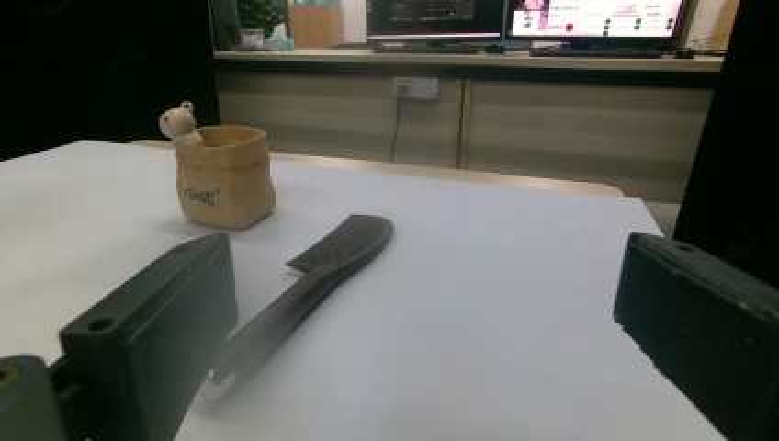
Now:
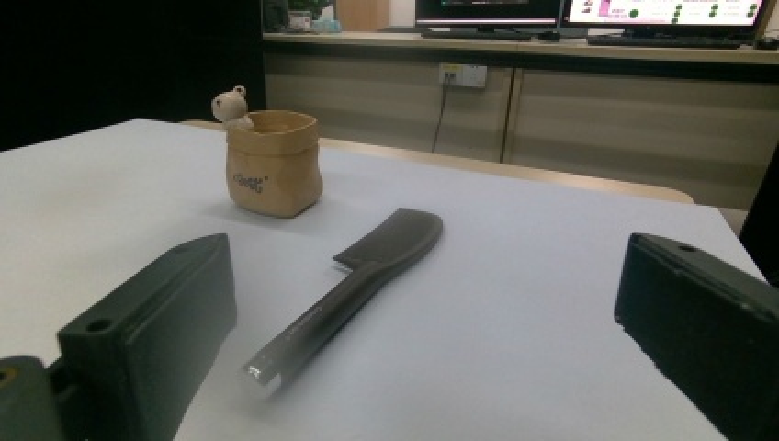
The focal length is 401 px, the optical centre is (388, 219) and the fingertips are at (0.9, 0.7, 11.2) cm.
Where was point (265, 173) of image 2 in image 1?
[217, 186]
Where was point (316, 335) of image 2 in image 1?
[271, 335]
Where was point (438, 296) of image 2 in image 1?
[389, 293]
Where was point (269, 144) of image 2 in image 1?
[219, 157]
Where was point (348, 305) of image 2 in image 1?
[301, 306]
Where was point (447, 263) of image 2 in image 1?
[398, 263]
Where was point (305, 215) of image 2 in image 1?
[260, 226]
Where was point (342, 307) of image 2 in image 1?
[296, 308]
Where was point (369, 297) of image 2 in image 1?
[322, 297]
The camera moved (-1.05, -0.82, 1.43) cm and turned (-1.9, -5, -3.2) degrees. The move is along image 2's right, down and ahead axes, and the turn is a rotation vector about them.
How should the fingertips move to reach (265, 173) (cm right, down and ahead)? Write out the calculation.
Same point in image 1: (217, 186)
Lens distortion: small
Corrected for the turn = (217, 186) rotated by (1.9, 5, 3.2) degrees = (259, 166)
Disparity in y = 166 - 173 = -7 px, too small to triangulate
Estimated depth ~ 32.7 cm
Right of the camera = (x - centre x) * depth / focal length = (265 - 388) * 32.7 / 401 = -10.0 cm
Down from the camera = (y - centre y) * depth / focal length = (173 - 219) * 32.7 / 401 = -3.8 cm
Offset = (right, down, depth) - fingertips = (-10.0, -3.8, 32.7) - (0.9, 0.7, 11.2) = (-10.9, -4.5, 21.5) cm
Between the fingers? no
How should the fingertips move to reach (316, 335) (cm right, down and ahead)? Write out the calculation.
Same point in image 1: (271, 335)
Lens distortion: small
Corrected for the turn = (271, 335) rotated by (1.9, 5, 3.2) degrees = (303, 313)
Disparity in y = 313 - 335 = -22 px
Pixels from centre = 313 - 219 = 94 px
Depth = (focal length * move down - pixels from centre * move ahead) / disparity = (401 * (-0.82) - 94 * 1.43) / (-22) = (-328.82 - 134.42) / (-22) = -463.24 / (-22) = 21.1 cm
Right of the camera = (x - centre x) * depth / focal length = (316 - 388) * 21.1 / 401 = -3.8 cm
Down from the camera = (y - centre y) * depth / focal length = (335 - 219) * 21.1 / 401 = 6.1 cm
Offset = (right, down, depth) - fingertips = (-3.8, 6.1, 21.1) - (0.9, 0.7, 11.2) = (-4.7, 5.4, 9.9) cm
Between the fingers? no
